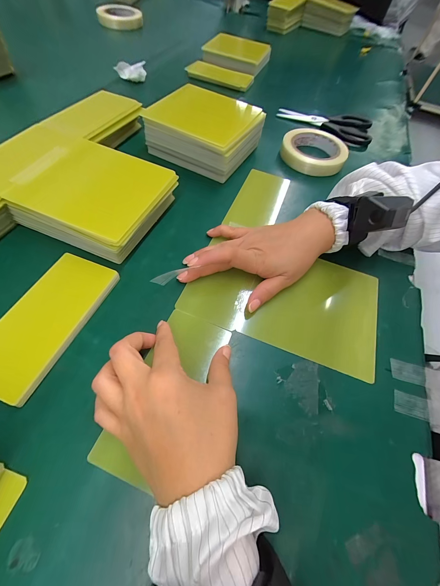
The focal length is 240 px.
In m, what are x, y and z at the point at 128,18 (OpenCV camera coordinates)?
(-0.240, -0.722, 0.631)

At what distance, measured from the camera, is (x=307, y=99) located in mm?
601

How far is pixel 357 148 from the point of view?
1.489ft

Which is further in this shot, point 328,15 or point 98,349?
point 328,15

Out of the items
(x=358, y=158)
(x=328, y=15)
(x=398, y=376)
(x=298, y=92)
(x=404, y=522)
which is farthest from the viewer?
(x=328, y=15)

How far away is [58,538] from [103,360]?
0.395 feet

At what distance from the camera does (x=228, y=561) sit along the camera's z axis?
0.121m

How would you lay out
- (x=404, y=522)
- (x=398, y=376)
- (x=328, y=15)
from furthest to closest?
(x=328, y=15)
(x=398, y=376)
(x=404, y=522)

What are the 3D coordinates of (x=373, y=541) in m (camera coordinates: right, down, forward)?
(0.111, 0.179, 0.174)

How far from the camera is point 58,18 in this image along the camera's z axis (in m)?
0.860

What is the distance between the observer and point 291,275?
0.258 m

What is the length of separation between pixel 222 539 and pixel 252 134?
457 mm

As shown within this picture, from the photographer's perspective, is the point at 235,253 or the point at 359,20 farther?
the point at 359,20

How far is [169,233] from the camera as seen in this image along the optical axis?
1.015ft

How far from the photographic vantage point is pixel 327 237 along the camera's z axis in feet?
0.861

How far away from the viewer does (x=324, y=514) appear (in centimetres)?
18.1

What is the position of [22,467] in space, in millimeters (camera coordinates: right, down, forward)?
(-147, 130, 178)

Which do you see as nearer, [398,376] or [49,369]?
[49,369]

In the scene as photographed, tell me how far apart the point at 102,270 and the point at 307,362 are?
0.766 ft

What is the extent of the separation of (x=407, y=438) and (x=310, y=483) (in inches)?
3.81

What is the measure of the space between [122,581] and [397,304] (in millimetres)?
342

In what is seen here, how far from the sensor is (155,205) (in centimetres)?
28.8

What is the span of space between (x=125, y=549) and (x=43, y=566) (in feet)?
0.168
